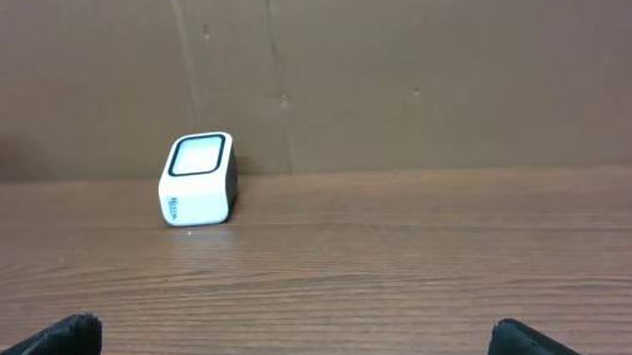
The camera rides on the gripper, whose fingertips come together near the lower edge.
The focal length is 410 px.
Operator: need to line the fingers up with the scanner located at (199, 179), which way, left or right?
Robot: left
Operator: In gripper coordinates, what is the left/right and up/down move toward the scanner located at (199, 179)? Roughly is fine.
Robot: left: 12 centimetres and down: 13 centimetres
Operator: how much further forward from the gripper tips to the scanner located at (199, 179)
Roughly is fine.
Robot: 40 centimetres
